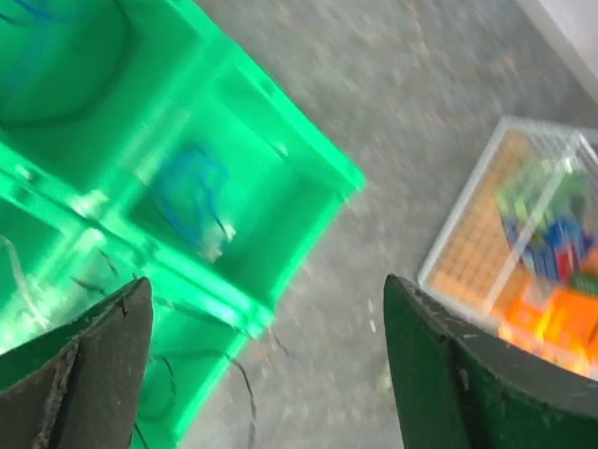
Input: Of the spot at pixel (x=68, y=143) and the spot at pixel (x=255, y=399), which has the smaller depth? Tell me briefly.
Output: Should be the spot at pixel (x=68, y=143).
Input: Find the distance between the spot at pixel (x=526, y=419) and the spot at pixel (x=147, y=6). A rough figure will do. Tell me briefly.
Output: Best guess: 281 millimeters.
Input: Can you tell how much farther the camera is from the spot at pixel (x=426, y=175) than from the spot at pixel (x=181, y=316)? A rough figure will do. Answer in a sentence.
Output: The gap is 138 millimeters.
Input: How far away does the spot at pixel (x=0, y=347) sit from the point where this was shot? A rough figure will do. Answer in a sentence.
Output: The depth is 256 millimeters.
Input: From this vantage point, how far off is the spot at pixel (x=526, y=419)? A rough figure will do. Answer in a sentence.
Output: The depth is 67 millimeters.
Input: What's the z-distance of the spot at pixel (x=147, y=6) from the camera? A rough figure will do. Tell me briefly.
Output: About 283 millimeters from the camera.
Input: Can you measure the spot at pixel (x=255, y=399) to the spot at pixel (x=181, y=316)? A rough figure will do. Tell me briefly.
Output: roughly 142 millimeters
